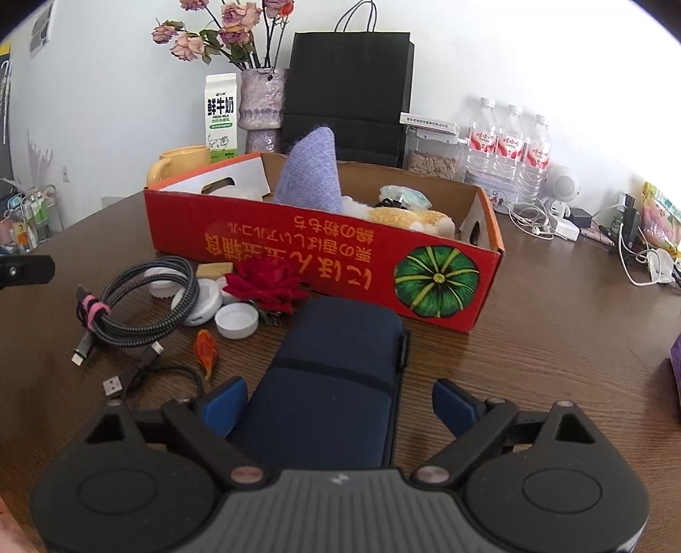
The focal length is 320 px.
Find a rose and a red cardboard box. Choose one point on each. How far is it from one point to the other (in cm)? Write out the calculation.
Rose: pixel (270, 281), depth ≈ 21.0 cm
Red cardboard box: pixel (438, 281), depth ≈ 20.9 cm
Gap across the image ≈ 11.4 cm
Depth gap = 21.0 - 20.9 = 0.1 cm
Distance = √(gap across the image² + depth gap²) = √(11.4² + 0.1²) = 11.4 cm
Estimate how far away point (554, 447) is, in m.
0.056
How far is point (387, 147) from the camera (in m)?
0.553
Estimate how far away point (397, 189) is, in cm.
32.8
